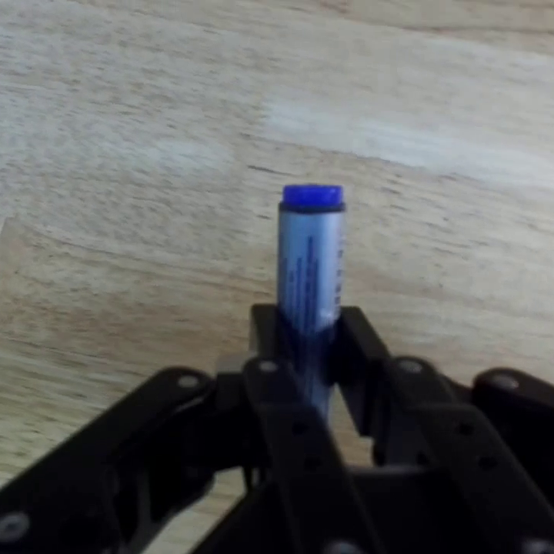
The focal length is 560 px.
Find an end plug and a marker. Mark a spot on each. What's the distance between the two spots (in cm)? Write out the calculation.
End plug: at (312, 197), depth ≈ 15.5 cm
Marker: at (310, 270), depth ≈ 15.6 cm
Offset across the image ≈ 2.0 cm
Depth offset = 15.6 - 15.5 = 0.1 cm
Total distance = √(offset across the image² + depth offset²) = √(2.0² + 0.1²) = 2.0 cm
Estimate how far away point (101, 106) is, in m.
0.229
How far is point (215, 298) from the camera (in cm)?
23.5
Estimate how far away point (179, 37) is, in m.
0.225
